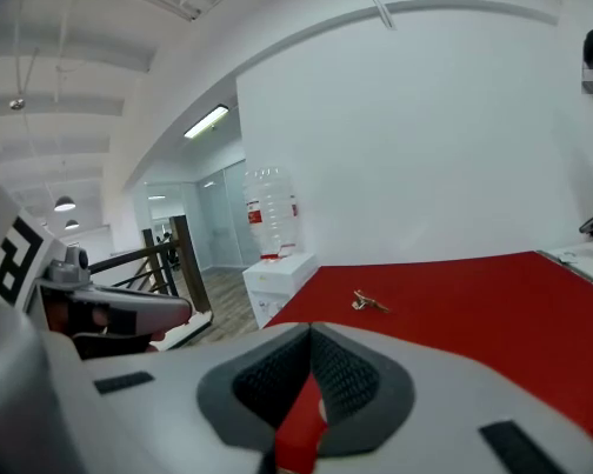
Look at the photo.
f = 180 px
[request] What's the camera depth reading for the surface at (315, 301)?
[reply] ~650 millimeters
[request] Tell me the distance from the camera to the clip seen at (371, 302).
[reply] ~531 millimeters
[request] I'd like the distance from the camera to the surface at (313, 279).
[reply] ~850 millimeters
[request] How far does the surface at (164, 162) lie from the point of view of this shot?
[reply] ~3562 millimeters
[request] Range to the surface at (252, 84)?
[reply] ~947 millimeters
